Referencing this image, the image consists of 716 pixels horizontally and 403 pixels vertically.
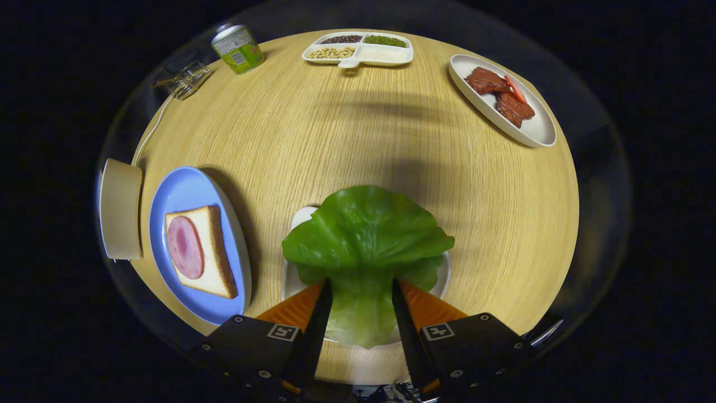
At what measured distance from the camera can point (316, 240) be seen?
5.35 inches

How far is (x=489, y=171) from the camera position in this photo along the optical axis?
15.5 centimetres

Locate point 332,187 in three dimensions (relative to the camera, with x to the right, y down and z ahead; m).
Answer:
(-0.027, -0.021, 0.158)

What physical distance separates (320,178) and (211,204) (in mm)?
121

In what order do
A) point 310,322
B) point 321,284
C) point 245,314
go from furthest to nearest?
point 245,314 > point 321,284 > point 310,322

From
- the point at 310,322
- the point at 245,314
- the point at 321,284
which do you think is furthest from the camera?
the point at 245,314

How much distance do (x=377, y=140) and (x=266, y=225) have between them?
0.138 meters

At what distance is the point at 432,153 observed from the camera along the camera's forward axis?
157 mm

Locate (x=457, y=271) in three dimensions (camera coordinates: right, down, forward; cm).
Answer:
(9.1, 7.0, 15.1)

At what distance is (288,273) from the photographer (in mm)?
145

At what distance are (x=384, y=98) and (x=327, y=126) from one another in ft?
0.236

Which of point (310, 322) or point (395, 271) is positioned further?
point (395, 271)

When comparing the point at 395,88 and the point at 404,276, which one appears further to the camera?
the point at 395,88

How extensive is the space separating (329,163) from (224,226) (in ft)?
0.415

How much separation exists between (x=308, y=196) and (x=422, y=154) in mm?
113

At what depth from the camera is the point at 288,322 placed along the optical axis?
0.074 m

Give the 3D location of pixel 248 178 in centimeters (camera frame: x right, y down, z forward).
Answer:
(-11.8, -3.5, 15.9)

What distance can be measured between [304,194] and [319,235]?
4.7 centimetres

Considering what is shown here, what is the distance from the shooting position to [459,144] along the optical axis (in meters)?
0.157

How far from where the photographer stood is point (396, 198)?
0.462 feet

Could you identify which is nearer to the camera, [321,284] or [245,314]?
[321,284]

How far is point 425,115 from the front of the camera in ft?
0.524

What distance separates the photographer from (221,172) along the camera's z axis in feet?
0.524
